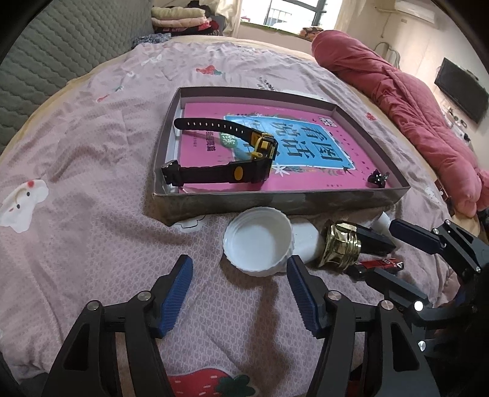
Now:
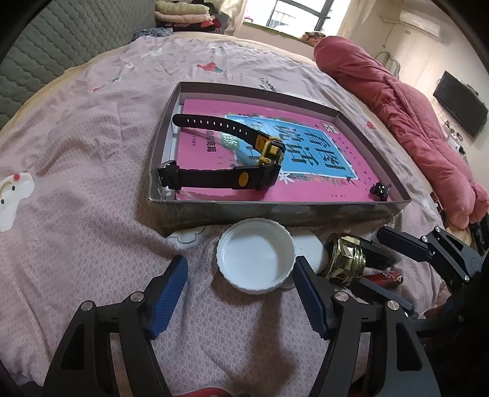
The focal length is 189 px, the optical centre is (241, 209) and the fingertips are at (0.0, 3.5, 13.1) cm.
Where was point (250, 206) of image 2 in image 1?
[243, 195]
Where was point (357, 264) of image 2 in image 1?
[351, 248]
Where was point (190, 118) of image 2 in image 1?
[190, 121]
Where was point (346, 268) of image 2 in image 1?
[340, 252]
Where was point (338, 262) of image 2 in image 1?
[332, 246]
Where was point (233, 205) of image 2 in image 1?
[228, 195]
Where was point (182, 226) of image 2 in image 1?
[185, 216]
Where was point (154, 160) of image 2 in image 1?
[158, 160]
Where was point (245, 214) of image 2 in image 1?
[241, 203]
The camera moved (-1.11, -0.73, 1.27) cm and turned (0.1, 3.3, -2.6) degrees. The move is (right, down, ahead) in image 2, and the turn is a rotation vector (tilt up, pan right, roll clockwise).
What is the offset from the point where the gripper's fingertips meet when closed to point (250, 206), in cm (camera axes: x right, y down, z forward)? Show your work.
In image 1: (243, 195)
Lens distortion: small
With the camera's turn undone = (243, 195) rotated by (-0.1, -3.3, 2.6) degrees = (233, 195)
Parallax in x = 233 - 250 = -17 px
Pixels from centre = 233 - 241 = -8 px
Depth = (focal length · move right - pixels from centre · move ahead) / parallax = (189 · (-1.11) - (-8) · 1.27) / (-17) = (-209.79 - (-10.16)) / (-17) = -199.63 / (-17) = 11.7 cm
Right of the camera = (x - centre x) · depth / focal length = (250 - 241) · 11.7 / 189 = 0.6 cm
Down from the camera = (y - centre y) · depth / focal length = (206 - 209) · 11.7 / 189 = -0.2 cm
From the fingertips = (right, down, depth) - fingertips = (0.6, -0.2, 11.7) - (0.0, 3.5, 13.1) = (0.6, -3.7, -1.4) cm
If I closed now, would that point be between the fingertips? no
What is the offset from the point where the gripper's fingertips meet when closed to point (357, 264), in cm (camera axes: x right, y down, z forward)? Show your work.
In image 1: (351, 248)
Lens distortion: too large to triangulate
Depth by eye ≈ 12.5 cm
Right of the camera ≈ 9.2 cm
Down from the camera ≈ 4.4 cm
From the fingertips = (right, down, depth) - fingertips = (9.2, 4.4, 12.5) - (0.0, 3.5, 13.1) = (9.2, 0.9, -0.6) cm
If I closed now, would that point be between the fingertips? no
